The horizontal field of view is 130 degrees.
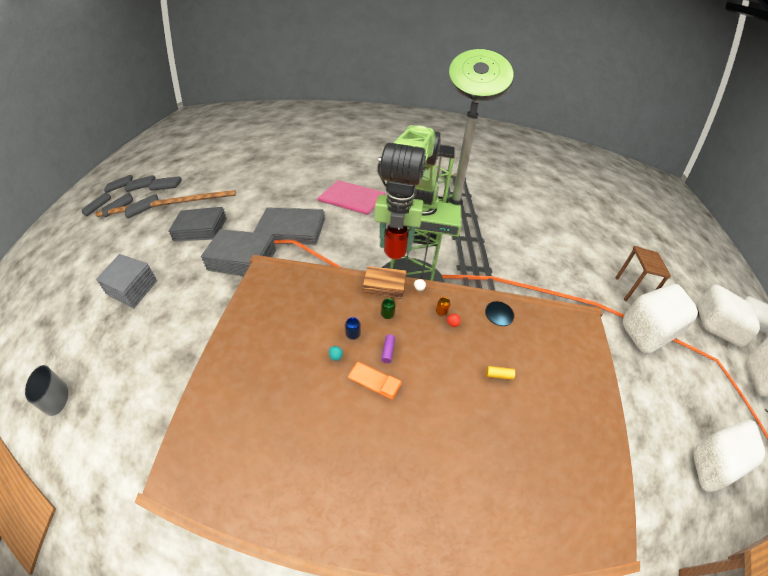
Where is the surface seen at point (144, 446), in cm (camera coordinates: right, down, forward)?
(-155.7, 103.0, 165.3)

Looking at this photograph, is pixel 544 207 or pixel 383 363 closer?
pixel 383 363

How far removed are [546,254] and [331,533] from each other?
10.135 ft

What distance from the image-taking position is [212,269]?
2.703 meters

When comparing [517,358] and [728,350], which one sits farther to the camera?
[728,350]

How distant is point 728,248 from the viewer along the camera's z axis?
375.7 cm

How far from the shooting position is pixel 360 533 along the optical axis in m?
0.853

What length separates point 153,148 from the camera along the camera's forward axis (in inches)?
184.22

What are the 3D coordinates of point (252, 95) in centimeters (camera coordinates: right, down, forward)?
(-284.2, -416.0, 614.5)

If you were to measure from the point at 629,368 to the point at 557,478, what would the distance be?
1888 millimetres

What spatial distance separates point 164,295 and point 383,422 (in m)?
2.388

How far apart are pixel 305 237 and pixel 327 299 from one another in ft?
5.295

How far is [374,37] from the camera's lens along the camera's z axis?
505.0 centimetres

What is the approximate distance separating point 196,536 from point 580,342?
89.78 inches

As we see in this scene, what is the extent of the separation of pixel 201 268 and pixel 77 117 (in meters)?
4.632

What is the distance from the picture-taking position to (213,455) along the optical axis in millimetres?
976

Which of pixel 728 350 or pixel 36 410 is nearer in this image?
pixel 36 410

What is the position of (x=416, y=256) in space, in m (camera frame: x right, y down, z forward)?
(0.287, -0.278, 2.975)

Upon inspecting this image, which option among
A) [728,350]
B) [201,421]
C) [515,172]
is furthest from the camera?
[515,172]

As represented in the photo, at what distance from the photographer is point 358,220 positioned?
10.804 ft

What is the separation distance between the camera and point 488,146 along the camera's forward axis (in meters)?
4.849

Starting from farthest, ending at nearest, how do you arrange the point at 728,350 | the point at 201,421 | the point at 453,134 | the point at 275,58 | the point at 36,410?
the point at 275,58
the point at 453,134
the point at 728,350
the point at 36,410
the point at 201,421

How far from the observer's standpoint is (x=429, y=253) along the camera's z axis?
3012 millimetres
